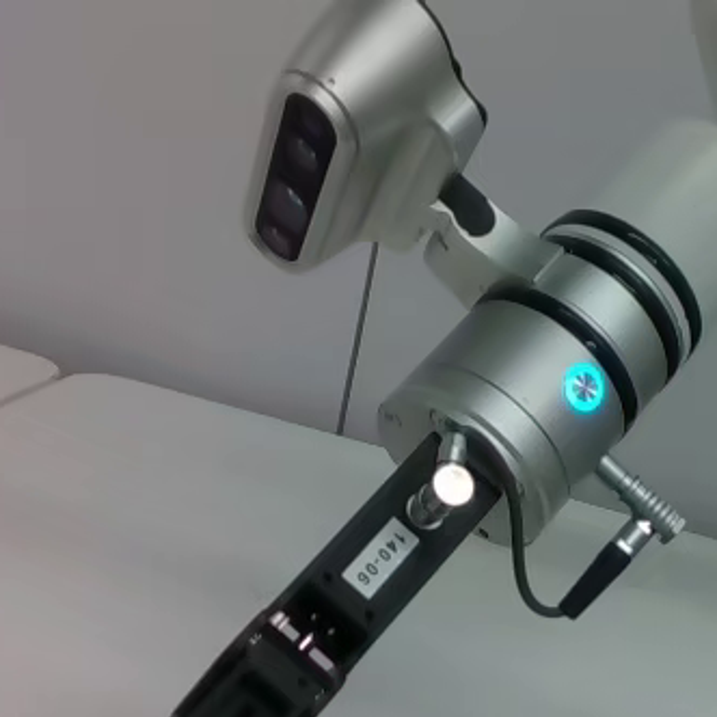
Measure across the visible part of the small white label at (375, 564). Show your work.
Real span ≈ 2.2 cm
Opposite edges: (354, 589), (408, 527)
Span in pixels = √((408 − 354)² + (589 − 527)²) = 82 px
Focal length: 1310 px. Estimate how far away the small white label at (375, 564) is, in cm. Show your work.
Depth = focal length × real span ÷ span in pixels = 1310 × 2.2 ÷ 82 = 35.1 cm
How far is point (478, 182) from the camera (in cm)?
76.1
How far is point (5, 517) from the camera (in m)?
0.59
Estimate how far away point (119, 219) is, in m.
0.79
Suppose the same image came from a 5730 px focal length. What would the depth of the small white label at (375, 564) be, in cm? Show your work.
Depth = focal length × real span ÷ span in pixels = 5730 × 2.2 ÷ 82 = 153.7 cm
